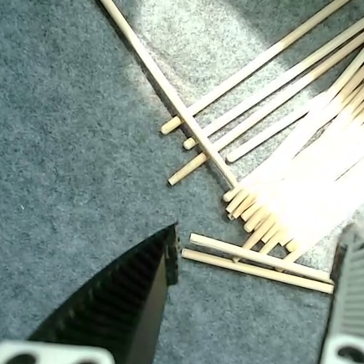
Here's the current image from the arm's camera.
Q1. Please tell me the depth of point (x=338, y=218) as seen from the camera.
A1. ~0.237 metres

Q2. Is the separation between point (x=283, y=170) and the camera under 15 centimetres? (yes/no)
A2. No

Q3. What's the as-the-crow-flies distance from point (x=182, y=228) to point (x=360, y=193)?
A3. ~0.117 metres

